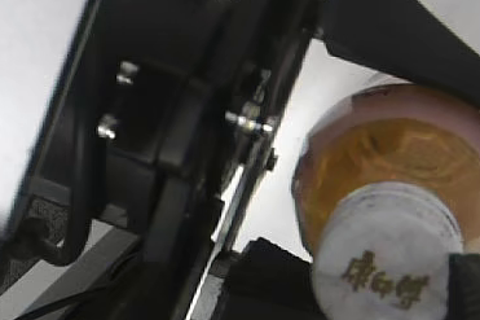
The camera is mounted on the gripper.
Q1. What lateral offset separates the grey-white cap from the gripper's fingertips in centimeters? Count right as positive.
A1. +1.5

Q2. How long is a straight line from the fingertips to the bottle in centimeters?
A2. 2.4

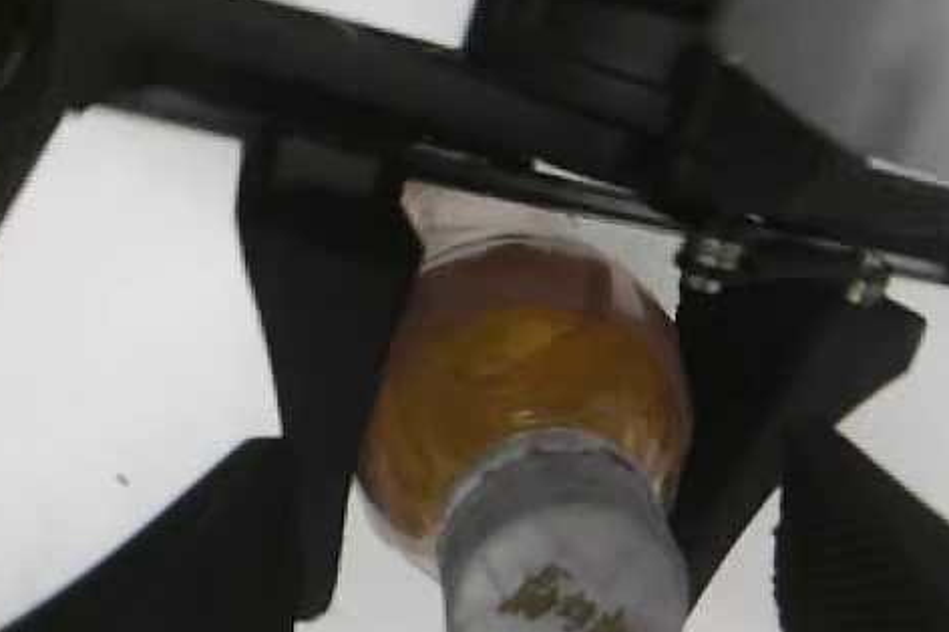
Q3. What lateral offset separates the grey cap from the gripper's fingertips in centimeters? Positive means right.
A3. +0.2

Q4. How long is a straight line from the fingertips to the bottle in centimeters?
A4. 1.5

